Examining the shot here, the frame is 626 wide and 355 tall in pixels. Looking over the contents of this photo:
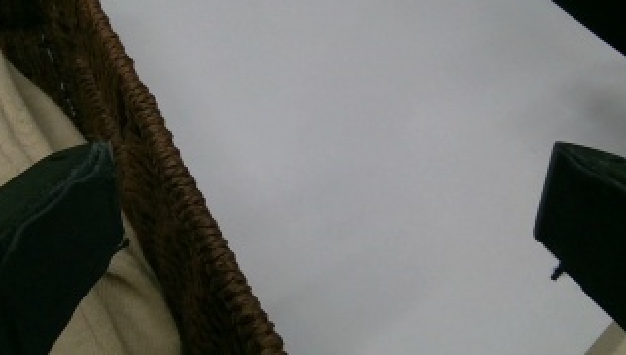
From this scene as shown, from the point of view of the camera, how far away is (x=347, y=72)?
1.179ft

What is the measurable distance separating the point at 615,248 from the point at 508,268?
233mm

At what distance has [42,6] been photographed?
244mm

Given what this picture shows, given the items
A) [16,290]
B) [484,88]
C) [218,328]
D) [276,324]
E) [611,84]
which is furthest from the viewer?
[611,84]

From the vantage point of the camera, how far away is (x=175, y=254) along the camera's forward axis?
0.139 m

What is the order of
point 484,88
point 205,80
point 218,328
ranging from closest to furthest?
point 218,328 < point 205,80 < point 484,88

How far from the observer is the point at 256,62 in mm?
334

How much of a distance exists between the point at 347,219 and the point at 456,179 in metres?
0.102

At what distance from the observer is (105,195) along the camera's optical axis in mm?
86

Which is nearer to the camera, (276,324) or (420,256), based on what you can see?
(276,324)

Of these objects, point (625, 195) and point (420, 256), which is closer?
point (625, 195)

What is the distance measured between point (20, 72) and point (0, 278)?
25.9 cm

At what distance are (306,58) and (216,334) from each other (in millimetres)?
273

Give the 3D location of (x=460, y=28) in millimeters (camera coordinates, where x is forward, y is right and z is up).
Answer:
(458, 158, 160)

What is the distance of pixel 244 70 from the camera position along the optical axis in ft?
1.066

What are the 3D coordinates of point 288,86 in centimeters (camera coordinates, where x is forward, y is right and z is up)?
(32.8, -1.9, 7.0)

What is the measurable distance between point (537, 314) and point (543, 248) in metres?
0.053

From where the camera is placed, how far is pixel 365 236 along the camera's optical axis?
0.272 meters

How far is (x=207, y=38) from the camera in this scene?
333 mm

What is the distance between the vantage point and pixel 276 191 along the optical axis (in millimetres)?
271

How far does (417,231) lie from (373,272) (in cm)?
4.7

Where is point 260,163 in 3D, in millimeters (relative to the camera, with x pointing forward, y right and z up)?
(279, -34, 9)

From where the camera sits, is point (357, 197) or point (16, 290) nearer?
point (16, 290)
